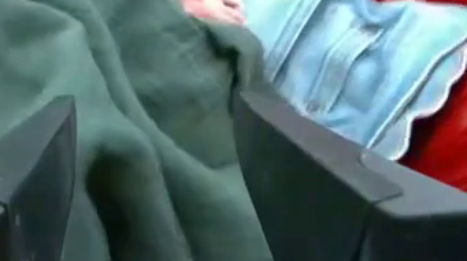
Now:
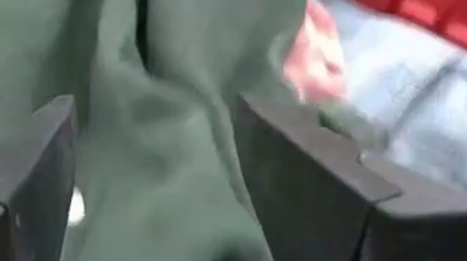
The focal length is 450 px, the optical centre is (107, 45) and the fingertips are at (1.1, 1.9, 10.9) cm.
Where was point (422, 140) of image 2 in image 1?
[314, 64]
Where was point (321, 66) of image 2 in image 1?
[217, 1]
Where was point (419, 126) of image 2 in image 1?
[310, 51]
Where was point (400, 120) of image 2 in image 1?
[294, 48]
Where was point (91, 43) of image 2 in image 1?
out of view
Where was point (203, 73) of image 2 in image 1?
out of view
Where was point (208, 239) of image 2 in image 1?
[82, 142]
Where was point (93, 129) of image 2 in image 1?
out of view
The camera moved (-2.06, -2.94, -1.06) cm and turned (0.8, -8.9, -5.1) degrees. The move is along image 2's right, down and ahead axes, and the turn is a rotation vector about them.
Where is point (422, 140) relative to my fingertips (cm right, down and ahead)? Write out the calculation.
In image 1: (314, 64)
Lens distortion: small
Corrected for the turn = (314, 64) rotated by (-0.8, 8.9, 5.1) degrees = (403, 96)
Shift in y = 96 - 140 = -44 px
Pixels from centre = 96 - 45 = 51 px
Depth = (focal length × move down - pixels from centre × move ahead) / shift = (450 × (-2.94) - 51 × (-1.06)) / (-44) = (-1323 - (-54.06)) / (-44) = -1268.94 / (-44) = 28.8 cm
Right of the camera ≈ 20.5 cm
Down from the camera ≈ 6.2 cm
From the fingertips = (right, down, depth) - fingertips = (20.5, 6.2, 28.8) - (1.1, 1.9, 10.9) = (19.4, 4.3, 17.9) cm
Between the fingers? no
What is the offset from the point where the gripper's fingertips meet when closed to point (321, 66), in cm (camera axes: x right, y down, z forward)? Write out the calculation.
In image 1: (217, 1)
Lens distortion: small
Corrected for the turn = (217, 1) rotated by (-0.8, 8.9, 5.1) degrees = (298, 19)
Shift in y = 19 - 66 = -47 px
Pixels from centre = 19 - 45 = -26 px
Depth = (focal length × move down - pixels from centre × move ahead) / shift = (450 × (-2.94) - (-26) × (-1.06)) / (-47) = (-1323 - 27.56) / (-47) = -1350.56 / (-47) = 28.7 cm
Right of the camera ≈ 13.8 cm
Down from the camera ≈ 1.4 cm
From the fingertips = (right, down, depth) - fingertips = (13.8, 1.4, 28.7) - (1.1, 1.9, 10.9) = (12.7, -0.5, 17.8) cm
Between the fingers? no
